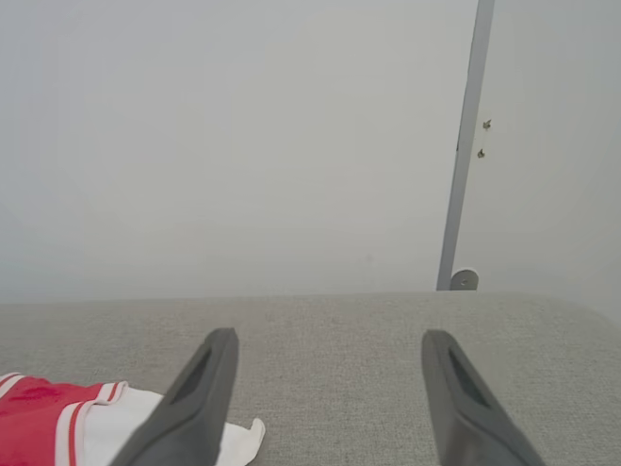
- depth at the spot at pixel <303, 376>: 34.8 centimeters
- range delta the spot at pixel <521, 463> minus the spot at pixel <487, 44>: -46.5 centimeters
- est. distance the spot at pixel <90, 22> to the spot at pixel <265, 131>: 20.5 centimeters
